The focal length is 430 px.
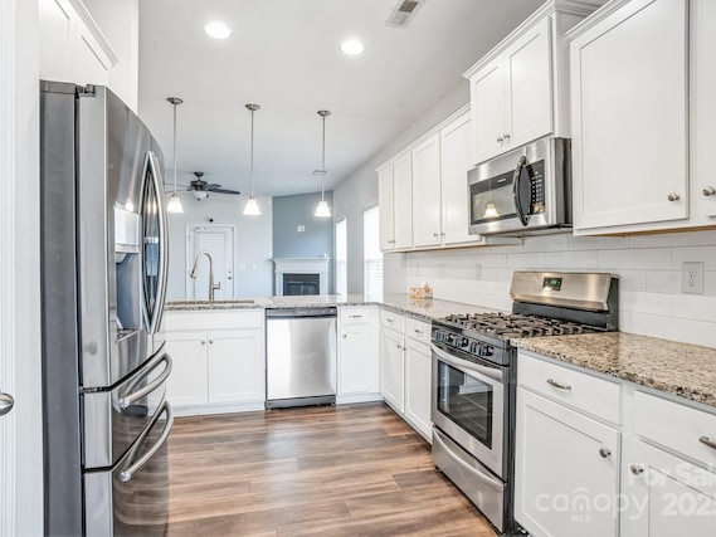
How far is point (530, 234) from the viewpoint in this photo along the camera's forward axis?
2.57 metres

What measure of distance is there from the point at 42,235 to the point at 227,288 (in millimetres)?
7617

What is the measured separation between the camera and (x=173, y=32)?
2727mm

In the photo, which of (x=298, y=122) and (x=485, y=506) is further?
(x=298, y=122)

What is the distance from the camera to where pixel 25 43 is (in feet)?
3.73

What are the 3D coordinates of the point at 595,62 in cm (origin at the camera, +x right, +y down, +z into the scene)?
(100, -87, 180)

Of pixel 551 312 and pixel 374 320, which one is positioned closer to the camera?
pixel 551 312

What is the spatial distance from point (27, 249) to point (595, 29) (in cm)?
221

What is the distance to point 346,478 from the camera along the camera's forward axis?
243 centimetres

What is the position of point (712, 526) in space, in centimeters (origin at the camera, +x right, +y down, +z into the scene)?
(90, 65, 109)

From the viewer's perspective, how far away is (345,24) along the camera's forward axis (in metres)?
2.63

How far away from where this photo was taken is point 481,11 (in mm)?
2503

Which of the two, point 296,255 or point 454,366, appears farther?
point 296,255

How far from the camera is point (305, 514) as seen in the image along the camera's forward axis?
209 cm

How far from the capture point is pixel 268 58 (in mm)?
3075

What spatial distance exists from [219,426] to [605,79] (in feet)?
10.5

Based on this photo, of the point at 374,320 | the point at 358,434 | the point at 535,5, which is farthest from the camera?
the point at 374,320

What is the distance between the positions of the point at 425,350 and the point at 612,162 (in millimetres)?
1569

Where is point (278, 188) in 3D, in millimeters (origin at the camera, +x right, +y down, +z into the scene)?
(-1490, -1514, 7997)

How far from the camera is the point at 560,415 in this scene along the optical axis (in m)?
1.61

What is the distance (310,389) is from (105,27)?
2.85 m

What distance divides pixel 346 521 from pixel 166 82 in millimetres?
3456

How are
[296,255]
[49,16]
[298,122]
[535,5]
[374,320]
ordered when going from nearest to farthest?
[49,16] < [535,5] < [374,320] < [298,122] < [296,255]
